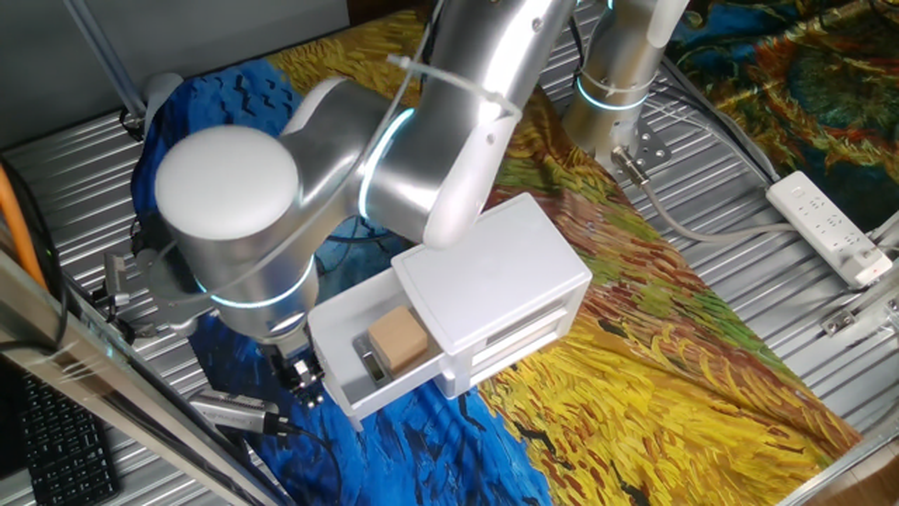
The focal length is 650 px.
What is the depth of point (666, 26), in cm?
93.4
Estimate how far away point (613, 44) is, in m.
1.00
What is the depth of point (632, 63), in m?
1.01
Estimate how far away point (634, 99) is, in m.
1.08
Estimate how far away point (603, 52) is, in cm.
101.9
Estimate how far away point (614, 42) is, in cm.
99.3
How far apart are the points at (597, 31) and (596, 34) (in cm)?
0.5
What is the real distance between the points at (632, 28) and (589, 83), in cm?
14.2
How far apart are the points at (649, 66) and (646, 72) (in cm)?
1.1
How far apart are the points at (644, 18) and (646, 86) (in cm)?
16.1
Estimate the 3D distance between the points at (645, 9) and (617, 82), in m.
0.15
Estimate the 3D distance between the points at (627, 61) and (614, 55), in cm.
2.1
